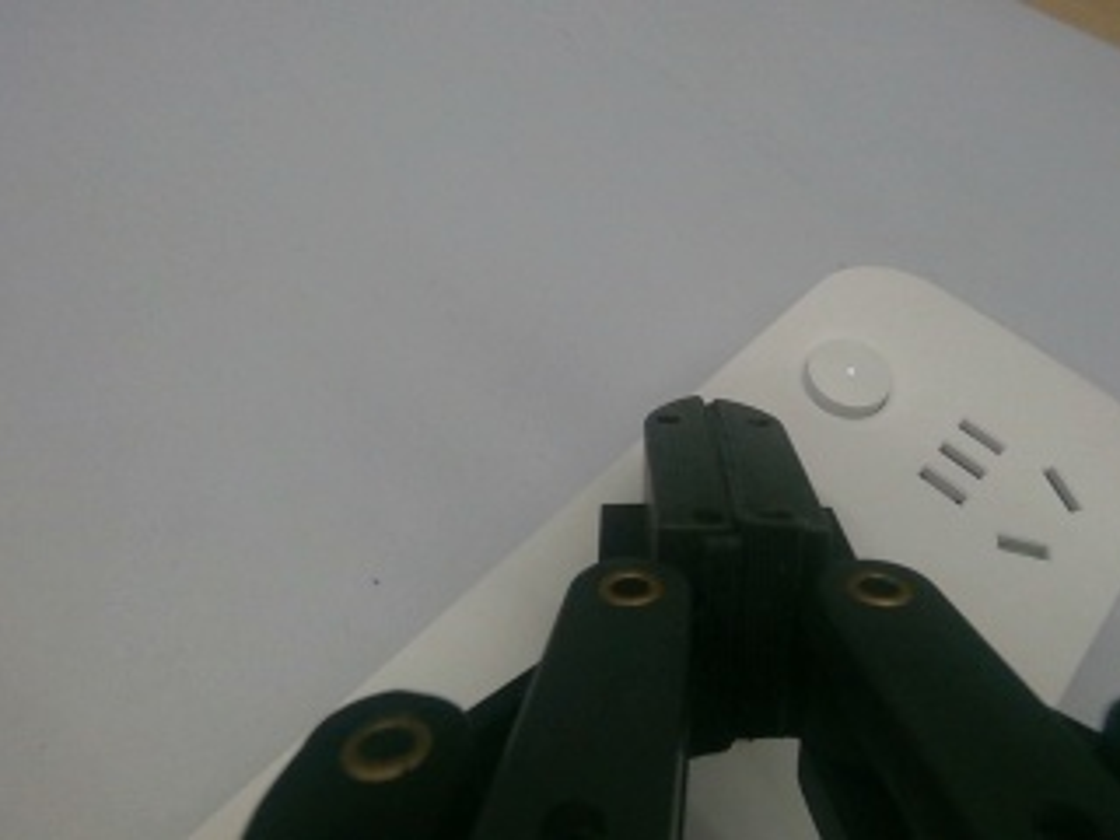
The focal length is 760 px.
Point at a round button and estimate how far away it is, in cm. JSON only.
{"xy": [848, 372], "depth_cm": 13.2}
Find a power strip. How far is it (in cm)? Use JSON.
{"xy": [992, 474], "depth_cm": 12.4}
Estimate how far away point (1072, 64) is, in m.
0.26
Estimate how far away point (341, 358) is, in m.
0.16
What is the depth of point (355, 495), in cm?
14.6
